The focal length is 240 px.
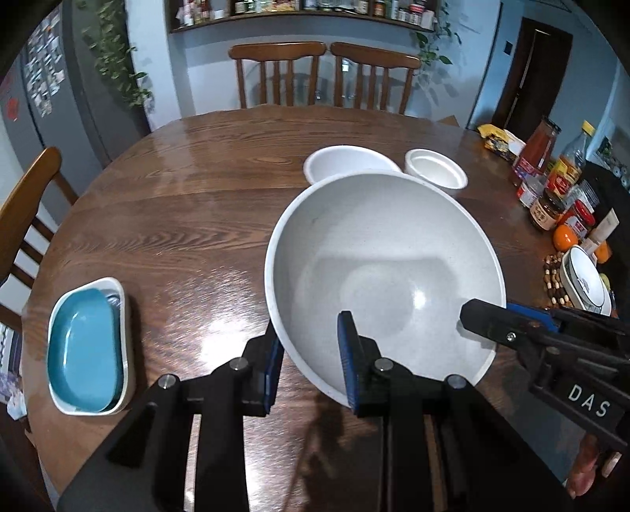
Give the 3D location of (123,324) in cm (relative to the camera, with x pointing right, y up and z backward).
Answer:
(-17.0, -5.9, -15.7)

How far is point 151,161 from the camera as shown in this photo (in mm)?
350

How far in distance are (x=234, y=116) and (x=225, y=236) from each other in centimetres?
35.4

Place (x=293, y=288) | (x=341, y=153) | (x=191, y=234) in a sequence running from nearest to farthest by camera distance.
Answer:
(x=293, y=288) → (x=191, y=234) → (x=341, y=153)

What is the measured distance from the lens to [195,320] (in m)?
0.194

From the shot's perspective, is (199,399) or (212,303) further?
(212,303)

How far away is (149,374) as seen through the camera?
6.22 inches

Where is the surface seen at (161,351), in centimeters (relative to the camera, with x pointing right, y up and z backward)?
(-13.9, -8.4, -17.3)

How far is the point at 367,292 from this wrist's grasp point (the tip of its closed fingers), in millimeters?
48

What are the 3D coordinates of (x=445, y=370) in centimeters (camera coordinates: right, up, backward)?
(7.3, -6.3, -11.0)

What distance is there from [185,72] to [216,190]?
117.9cm

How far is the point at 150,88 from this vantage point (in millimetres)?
767

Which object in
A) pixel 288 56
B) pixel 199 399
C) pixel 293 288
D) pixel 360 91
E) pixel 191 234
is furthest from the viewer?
pixel 360 91

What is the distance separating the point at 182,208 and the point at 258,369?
27.0 cm

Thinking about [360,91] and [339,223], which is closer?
[339,223]

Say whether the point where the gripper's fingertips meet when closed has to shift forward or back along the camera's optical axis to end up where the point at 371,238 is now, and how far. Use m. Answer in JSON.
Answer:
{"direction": "forward", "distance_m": 0.033}

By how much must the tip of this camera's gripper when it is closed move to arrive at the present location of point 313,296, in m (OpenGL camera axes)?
(-0.001, 0.012, -0.014)

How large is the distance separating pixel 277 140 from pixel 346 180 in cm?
29.6

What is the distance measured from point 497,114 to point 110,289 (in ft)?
12.359

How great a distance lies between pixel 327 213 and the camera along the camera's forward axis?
0.475 ft

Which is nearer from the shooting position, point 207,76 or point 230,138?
point 230,138

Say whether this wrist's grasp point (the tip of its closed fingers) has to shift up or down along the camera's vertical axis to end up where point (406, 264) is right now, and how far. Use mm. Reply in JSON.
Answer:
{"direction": "up", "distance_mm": 30}

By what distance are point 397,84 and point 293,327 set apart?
1.315 meters

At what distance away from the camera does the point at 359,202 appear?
151 mm

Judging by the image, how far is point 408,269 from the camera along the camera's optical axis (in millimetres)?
165

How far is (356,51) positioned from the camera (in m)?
0.742

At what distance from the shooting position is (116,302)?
0.182 m
